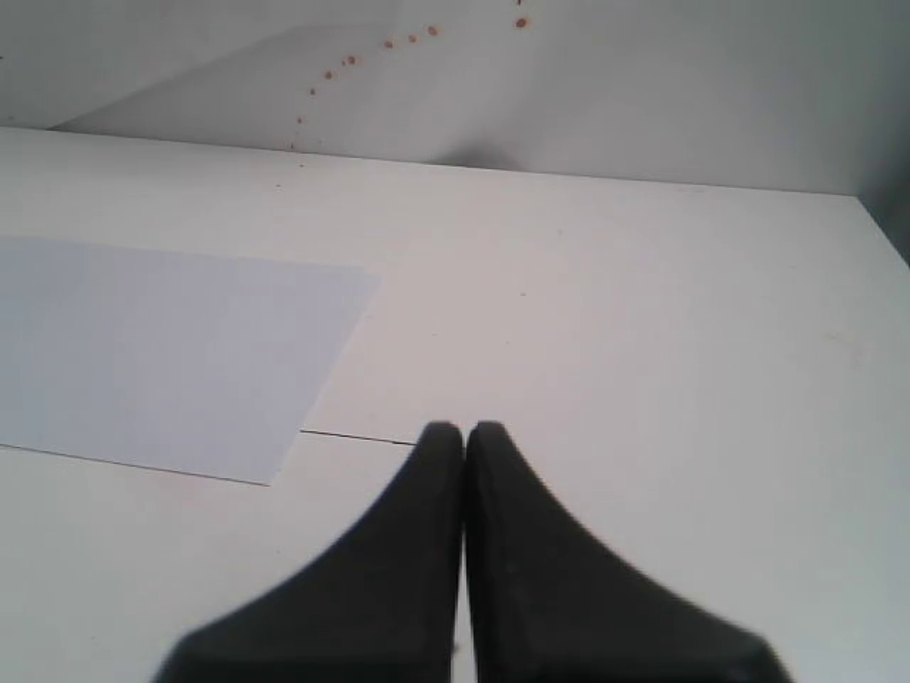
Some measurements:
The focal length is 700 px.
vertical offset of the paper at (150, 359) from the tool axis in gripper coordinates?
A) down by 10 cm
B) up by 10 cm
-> A
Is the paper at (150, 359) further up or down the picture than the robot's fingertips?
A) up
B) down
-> A
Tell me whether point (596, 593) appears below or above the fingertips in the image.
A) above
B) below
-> B
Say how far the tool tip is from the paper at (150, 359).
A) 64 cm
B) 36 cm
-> B
